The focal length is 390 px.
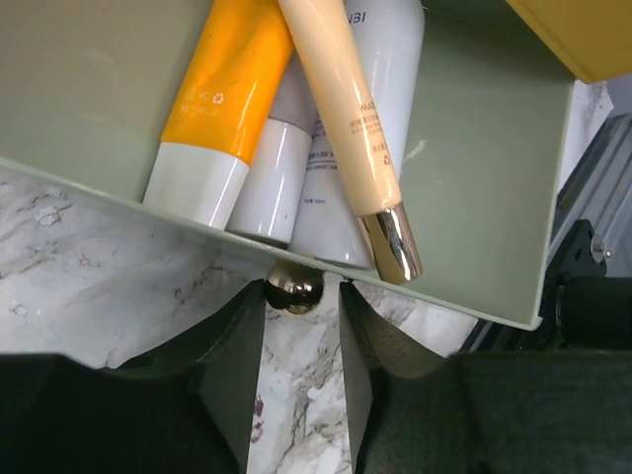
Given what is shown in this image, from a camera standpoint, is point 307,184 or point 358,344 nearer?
point 358,344

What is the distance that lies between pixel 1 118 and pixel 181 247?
0.08m

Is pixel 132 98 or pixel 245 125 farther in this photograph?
pixel 132 98

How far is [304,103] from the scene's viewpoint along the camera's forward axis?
0.15 meters

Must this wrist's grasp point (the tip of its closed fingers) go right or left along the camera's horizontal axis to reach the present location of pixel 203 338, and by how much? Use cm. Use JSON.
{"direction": "left", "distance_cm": 2.0}

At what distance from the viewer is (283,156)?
0.15 meters

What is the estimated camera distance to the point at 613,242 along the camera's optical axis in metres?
0.44

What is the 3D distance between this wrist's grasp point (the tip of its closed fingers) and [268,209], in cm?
3.3

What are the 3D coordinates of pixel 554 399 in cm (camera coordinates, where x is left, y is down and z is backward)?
(-2.0, 1.3, -3.2)

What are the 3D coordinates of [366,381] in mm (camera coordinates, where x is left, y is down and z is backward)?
(-8, 24, -66)

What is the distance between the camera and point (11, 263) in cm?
13.6

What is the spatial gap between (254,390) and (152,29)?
0.15 m

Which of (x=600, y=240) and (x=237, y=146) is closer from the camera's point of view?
(x=237, y=146)

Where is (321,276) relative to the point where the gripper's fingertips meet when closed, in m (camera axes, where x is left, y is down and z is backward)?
(-0.008, -0.006, -0.001)

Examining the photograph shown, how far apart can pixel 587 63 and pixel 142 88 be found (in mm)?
192

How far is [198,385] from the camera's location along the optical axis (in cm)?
6.9

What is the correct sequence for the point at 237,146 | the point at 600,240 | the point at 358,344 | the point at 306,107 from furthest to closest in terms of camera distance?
the point at 600,240, the point at 306,107, the point at 237,146, the point at 358,344

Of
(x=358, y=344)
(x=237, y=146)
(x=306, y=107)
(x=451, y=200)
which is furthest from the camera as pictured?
(x=451, y=200)

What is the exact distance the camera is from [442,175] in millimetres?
202

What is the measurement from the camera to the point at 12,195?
13.7 cm

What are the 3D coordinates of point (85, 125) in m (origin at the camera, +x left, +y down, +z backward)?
(0.092, -0.046, -0.151)

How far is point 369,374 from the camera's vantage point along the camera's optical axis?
0.07m

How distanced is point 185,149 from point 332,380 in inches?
5.73

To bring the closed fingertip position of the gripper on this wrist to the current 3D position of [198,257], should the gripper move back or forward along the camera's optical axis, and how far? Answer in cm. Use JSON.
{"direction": "forward", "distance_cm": 2.5}

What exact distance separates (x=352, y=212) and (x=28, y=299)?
0.404ft

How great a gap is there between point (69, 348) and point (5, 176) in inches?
2.62

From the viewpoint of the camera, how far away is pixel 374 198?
137mm
